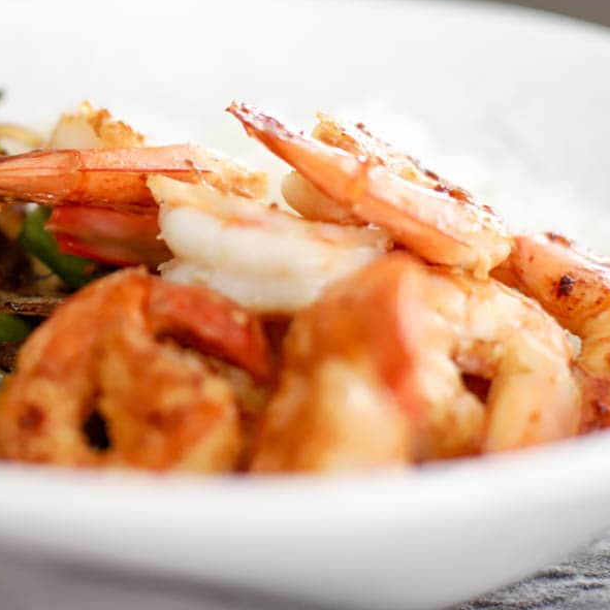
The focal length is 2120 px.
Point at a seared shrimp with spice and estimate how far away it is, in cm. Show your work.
Pixel: (415, 374)
Opposite edges: (273, 395), (570, 352)
Apparent size = √((570 - 273)² + (395 - 352)²) = 300 px
Physical size ≈ 4.3 cm
Distance = focal length × physical size / apparent size = 2120 × 4.3 / 300 = 30.4 cm
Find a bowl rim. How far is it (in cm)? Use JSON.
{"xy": [220, 491], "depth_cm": 26.5}
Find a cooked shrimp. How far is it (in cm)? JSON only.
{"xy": [87, 175], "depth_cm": 34.7}
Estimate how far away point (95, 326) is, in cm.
31.1
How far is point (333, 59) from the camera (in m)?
0.467
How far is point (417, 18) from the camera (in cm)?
46.4
